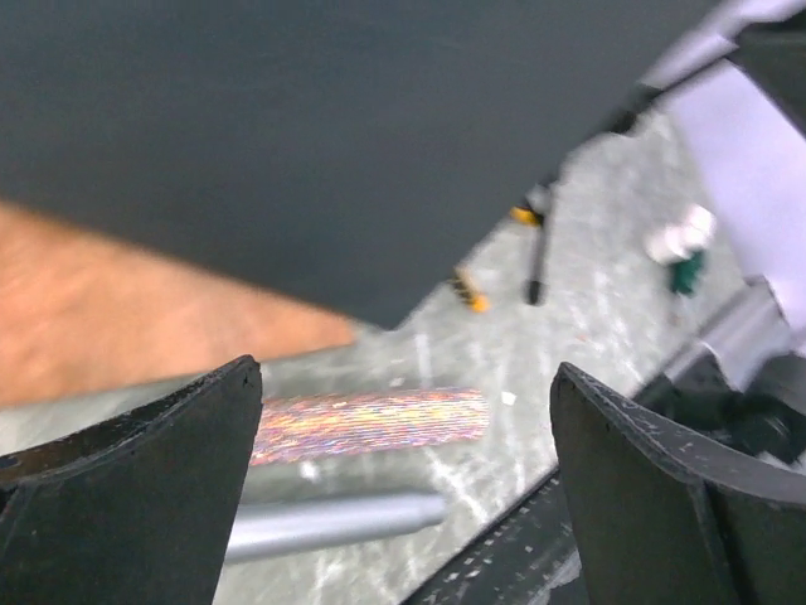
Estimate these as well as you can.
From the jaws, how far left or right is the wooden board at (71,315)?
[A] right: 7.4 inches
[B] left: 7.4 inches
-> [B]
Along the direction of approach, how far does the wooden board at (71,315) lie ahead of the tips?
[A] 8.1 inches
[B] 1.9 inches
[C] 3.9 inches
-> [C]
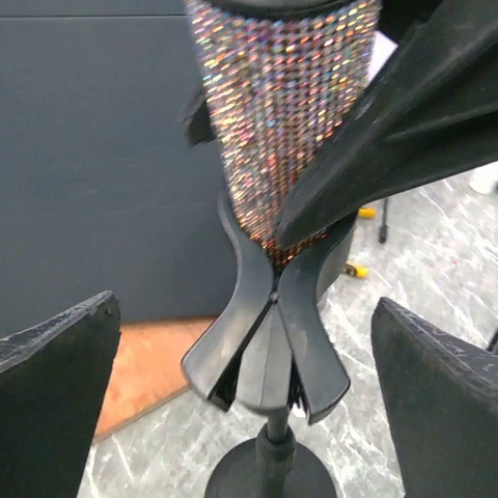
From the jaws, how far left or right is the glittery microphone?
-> Right: 0.4 inches
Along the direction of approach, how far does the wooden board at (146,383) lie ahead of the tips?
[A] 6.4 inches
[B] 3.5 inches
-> [B]
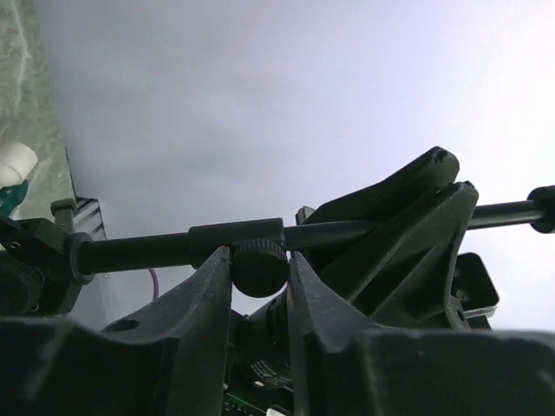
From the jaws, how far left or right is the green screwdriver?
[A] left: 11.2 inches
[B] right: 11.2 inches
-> [A]
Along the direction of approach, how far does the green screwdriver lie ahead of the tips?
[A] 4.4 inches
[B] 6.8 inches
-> [B]
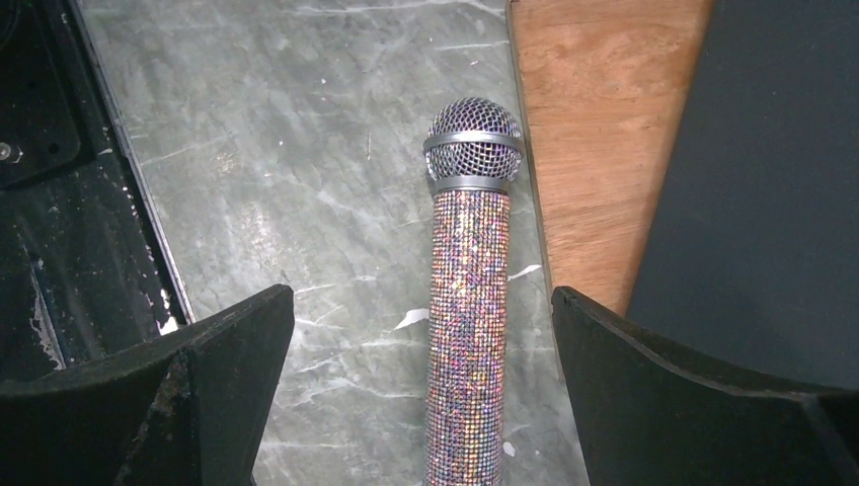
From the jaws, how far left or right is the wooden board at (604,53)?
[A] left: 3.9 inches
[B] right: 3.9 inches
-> [B]
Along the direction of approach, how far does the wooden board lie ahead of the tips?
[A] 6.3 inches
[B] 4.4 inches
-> [A]
